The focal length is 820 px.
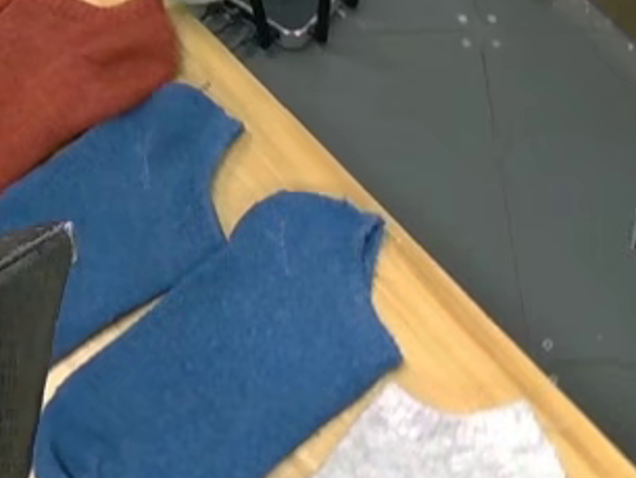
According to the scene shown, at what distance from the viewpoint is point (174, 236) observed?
380 millimetres

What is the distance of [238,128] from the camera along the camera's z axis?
403 millimetres

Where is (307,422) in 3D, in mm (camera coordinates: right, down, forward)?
(-5, 77, 356)

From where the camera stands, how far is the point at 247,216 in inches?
15.25

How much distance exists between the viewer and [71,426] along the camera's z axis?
1.107 feet

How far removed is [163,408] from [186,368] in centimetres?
1.9

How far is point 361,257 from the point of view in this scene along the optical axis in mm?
384

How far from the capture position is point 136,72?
40.9 cm

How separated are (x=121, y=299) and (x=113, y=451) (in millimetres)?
67

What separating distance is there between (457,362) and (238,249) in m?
0.11

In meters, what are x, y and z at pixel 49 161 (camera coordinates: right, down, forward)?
(-0.130, -0.038, 0.389)

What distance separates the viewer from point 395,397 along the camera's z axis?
1.186 ft

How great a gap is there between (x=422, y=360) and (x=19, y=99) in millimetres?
232

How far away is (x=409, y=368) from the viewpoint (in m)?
0.37

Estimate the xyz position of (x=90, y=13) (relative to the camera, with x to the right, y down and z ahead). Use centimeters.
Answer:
(-12.1, -12.0, 42.0)

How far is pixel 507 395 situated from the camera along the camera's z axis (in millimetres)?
367

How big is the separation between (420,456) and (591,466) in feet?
0.24

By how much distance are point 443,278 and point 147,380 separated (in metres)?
0.14
